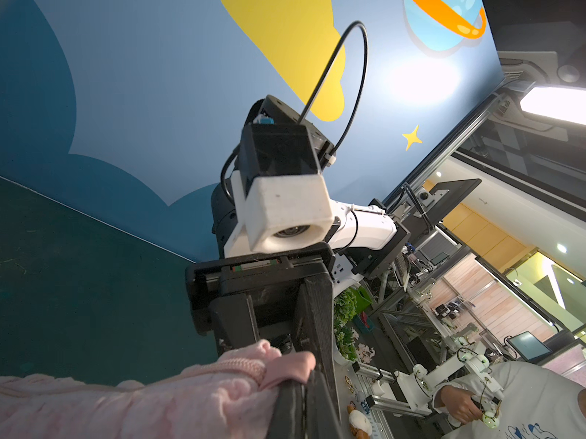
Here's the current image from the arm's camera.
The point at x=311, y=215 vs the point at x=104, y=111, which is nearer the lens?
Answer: the point at x=311, y=215
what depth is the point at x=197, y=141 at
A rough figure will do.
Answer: roughly 596 mm
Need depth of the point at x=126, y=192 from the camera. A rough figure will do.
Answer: roughly 614 mm
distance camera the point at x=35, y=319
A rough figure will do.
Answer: roughly 372 mm
